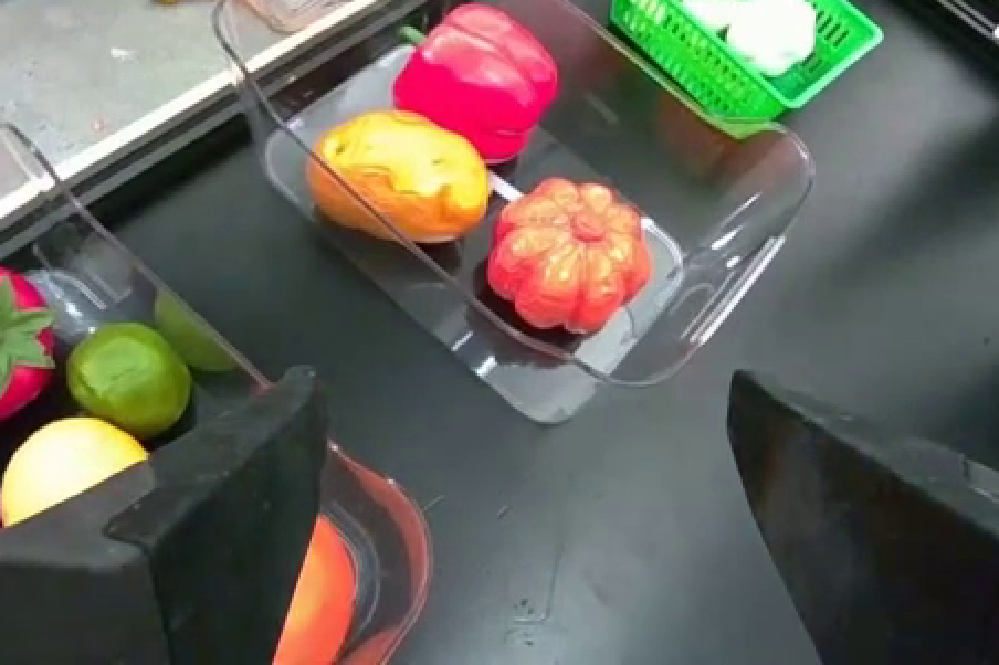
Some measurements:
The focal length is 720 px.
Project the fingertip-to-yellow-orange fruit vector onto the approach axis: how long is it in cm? It's 24.3 centimeters.
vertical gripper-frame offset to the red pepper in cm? I'd say 2.5 centimeters up.
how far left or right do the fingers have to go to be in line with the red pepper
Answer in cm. About 0.6 centimeters left, I think.
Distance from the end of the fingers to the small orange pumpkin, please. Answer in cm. 23.6 centimeters in a straight line.
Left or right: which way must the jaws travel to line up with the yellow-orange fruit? Hmm, left.
